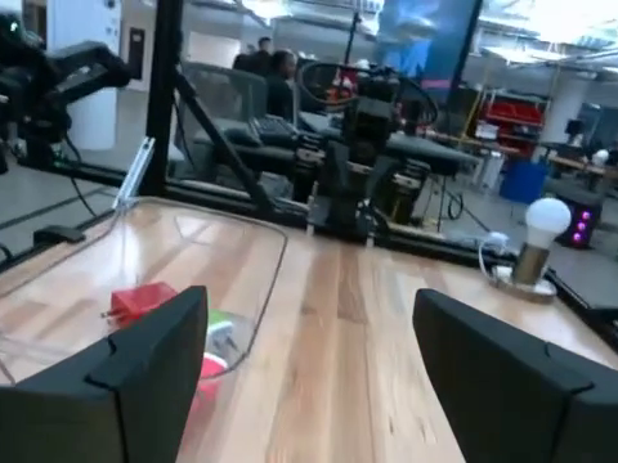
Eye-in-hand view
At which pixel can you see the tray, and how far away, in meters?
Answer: (119, 257), 0.516 meters
